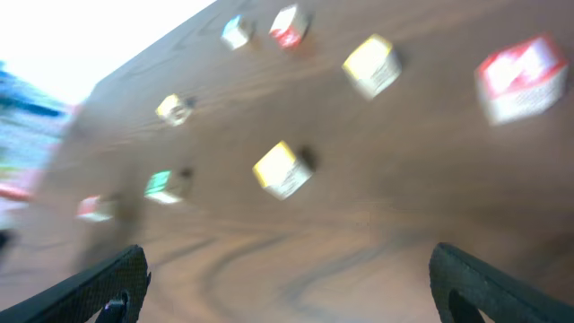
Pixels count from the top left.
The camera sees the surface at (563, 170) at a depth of 16.2 cm.
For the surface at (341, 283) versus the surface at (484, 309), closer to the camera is the surface at (484, 309).
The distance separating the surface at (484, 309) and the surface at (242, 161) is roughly 27.7 cm.
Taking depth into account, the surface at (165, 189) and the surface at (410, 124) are 27.5 cm apart.
